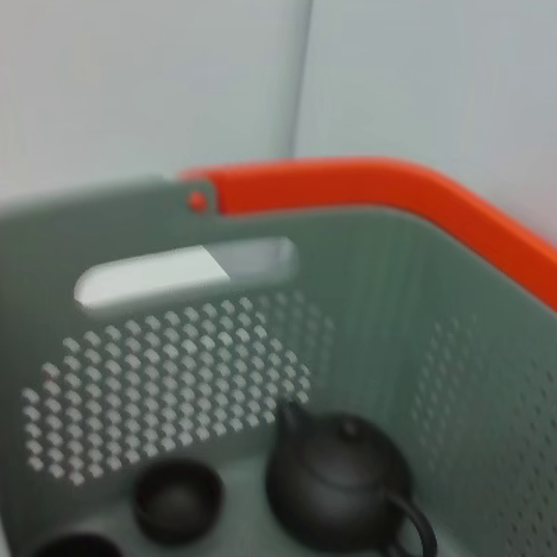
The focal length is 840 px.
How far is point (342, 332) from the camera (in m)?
0.48
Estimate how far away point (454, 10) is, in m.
0.49
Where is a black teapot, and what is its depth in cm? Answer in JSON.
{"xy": [342, 480], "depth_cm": 44.4}
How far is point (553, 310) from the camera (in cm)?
39.1
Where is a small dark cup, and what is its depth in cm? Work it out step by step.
Pixel: (176, 501)
Opposite edges: (134, 503), (221, 503)
Span in the image = 221 − 134 = 87 px
Physical span ≈ 4.5 cm
Depth = focal length × physical span / span in the image = 840 × 4.5 / 87 = 43.4 cm
